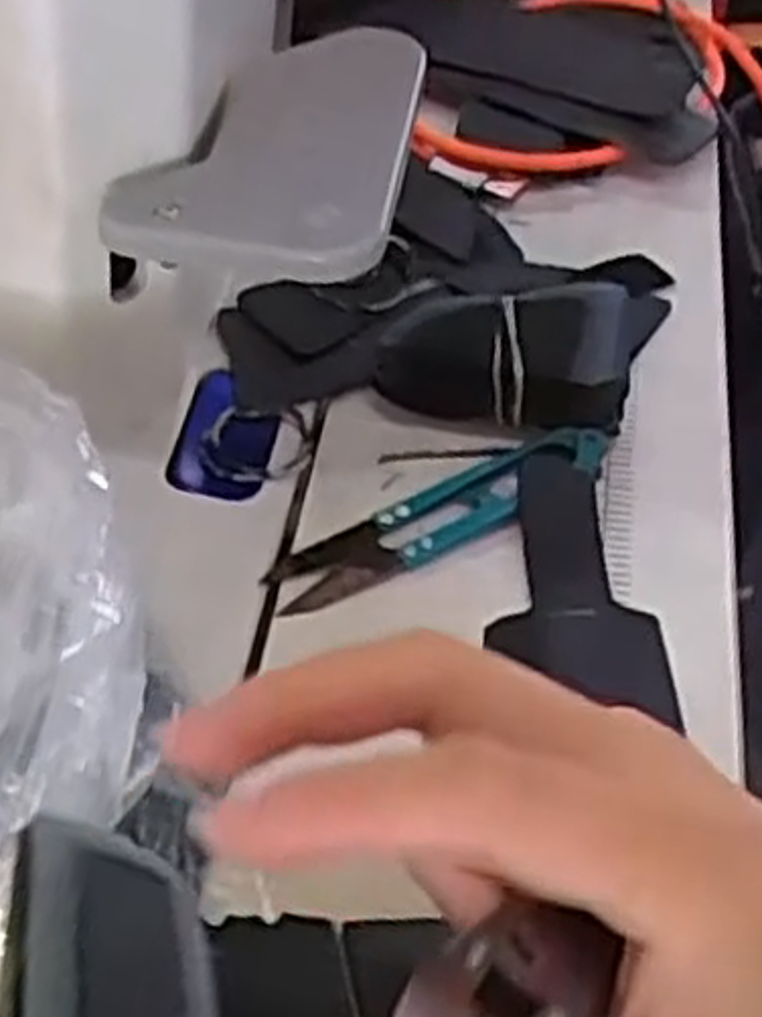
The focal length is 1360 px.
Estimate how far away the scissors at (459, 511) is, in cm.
37.4
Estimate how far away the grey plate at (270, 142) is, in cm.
36.5
